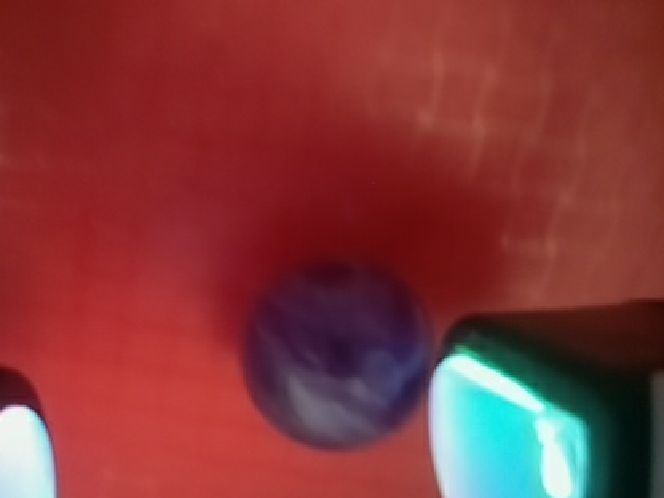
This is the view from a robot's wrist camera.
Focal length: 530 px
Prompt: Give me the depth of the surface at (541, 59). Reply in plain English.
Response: 3 inches.

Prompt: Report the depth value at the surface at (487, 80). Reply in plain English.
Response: I'd estimate 3 inches.

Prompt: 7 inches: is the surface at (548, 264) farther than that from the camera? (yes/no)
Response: No.

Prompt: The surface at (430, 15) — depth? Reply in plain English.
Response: It's 3 inches away.

